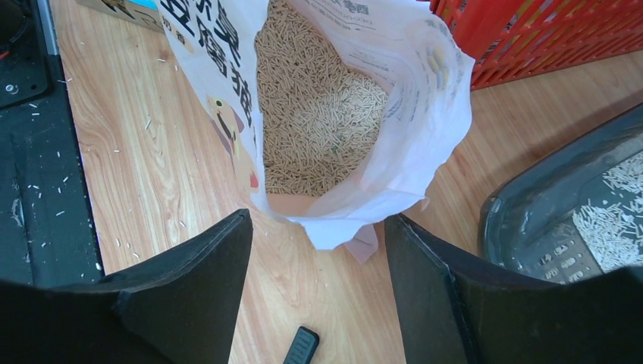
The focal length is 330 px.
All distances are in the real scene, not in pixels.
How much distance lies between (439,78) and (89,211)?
35.5 centimetres

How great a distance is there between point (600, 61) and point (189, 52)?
413 millimetres

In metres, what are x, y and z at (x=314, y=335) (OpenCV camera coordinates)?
(-0.004, 0.137, 0.285)

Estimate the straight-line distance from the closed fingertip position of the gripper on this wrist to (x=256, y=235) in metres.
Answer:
0.180

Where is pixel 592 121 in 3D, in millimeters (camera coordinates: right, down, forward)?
(282, -60, 331)

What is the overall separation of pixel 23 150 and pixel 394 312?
0.418 meters

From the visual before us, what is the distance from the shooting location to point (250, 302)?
0.991ft

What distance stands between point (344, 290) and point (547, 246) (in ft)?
0.544

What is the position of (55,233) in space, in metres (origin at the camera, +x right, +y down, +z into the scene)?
(-0.264, 0.054, 0.324)

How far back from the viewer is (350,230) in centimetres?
10.1

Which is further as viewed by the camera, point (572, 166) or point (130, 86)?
point (130, 86)

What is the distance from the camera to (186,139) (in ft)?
1.133

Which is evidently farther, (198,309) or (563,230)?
(563,230)

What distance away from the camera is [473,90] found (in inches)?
13.34

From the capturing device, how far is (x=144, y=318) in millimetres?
60

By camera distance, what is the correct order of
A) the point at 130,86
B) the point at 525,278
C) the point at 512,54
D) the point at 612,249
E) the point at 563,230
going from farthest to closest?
the point at 130,86 > the point at 612,249 > the point at 512,54 > the point at 563,230 > the point at 525,278

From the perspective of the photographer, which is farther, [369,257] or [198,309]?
[369,257]

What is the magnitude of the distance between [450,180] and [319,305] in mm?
175

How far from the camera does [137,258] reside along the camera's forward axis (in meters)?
0.317

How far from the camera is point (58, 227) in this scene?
325 mm

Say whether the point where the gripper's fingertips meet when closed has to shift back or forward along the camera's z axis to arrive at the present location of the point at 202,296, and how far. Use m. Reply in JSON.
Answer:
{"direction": "back", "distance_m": 0.060}

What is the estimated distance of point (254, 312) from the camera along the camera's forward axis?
0.984 ft

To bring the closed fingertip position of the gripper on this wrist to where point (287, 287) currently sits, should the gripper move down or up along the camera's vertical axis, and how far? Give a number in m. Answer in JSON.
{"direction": "down", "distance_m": 0.082}

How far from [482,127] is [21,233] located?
1.572ft

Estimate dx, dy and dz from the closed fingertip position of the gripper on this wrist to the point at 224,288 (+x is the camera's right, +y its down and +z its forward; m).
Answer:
(-0.025, 0.018, -0.040)

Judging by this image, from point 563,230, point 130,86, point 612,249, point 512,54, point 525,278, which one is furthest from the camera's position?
point 130,86

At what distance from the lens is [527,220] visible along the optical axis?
0.755 ft
